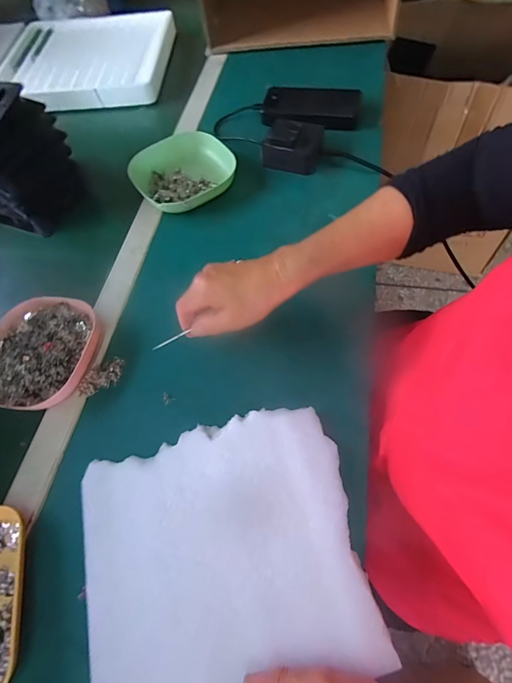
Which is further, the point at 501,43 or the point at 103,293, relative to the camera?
the point at 501,43

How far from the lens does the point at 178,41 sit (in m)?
0.801

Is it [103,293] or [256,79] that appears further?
[256,79]

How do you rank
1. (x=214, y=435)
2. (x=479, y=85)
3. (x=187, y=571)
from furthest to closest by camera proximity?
(x=479, y=85) > (x=214, y=435) > (x=187, y=571)

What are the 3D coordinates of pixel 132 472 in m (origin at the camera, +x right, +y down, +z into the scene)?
(-0.117, 0.126, 0.329)

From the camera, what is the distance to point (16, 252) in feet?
1.686

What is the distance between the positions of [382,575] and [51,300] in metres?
0.483

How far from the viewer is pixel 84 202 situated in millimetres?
535

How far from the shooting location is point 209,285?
33.0 centimetres

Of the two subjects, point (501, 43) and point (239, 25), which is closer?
point (239, 25)

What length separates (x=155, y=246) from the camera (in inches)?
18.69

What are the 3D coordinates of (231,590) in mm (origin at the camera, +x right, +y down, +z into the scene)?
(-20, 203, 274)

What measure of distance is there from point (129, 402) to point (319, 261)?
0.243m

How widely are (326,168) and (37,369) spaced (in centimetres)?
47.3

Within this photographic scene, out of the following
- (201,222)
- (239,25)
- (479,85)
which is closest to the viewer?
(201,222)

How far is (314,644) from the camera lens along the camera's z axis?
25.1 centimetres

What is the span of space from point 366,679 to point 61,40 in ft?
3.764

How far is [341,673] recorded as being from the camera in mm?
235

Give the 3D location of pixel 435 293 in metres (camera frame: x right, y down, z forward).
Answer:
(0.637, -0.166, 1.243)

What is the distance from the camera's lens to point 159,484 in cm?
32.0

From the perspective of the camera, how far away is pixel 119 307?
0.435 m

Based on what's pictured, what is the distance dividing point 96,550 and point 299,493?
7.21 inches

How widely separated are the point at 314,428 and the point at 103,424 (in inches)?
8.50
